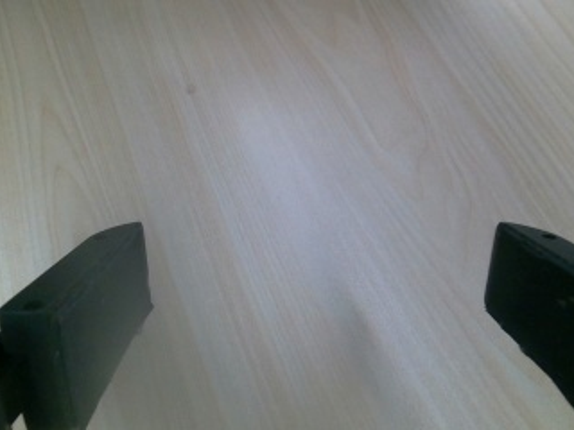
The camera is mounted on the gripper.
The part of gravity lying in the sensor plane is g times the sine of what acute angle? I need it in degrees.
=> about 19 deg
